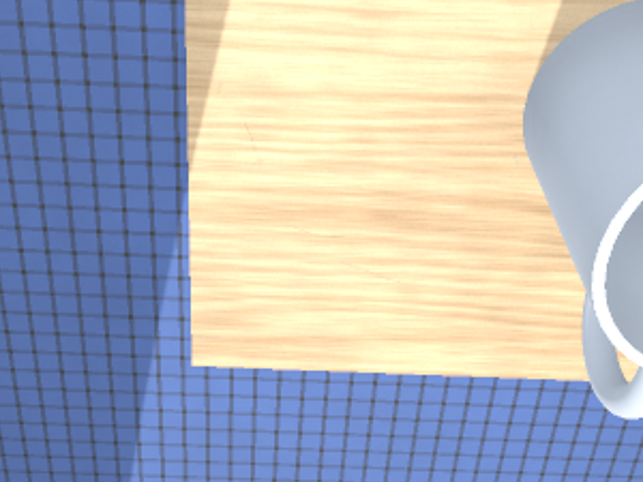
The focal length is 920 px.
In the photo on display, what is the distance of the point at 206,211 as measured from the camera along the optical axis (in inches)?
11.82

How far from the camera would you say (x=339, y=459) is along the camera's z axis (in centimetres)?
36.6

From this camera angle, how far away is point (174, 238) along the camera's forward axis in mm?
307

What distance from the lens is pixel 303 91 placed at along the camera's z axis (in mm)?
278

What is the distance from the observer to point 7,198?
29.8cm

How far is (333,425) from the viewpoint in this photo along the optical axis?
35.5 cm

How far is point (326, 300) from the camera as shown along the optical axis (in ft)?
1.05

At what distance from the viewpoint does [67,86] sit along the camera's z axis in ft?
0.91

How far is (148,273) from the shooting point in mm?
315
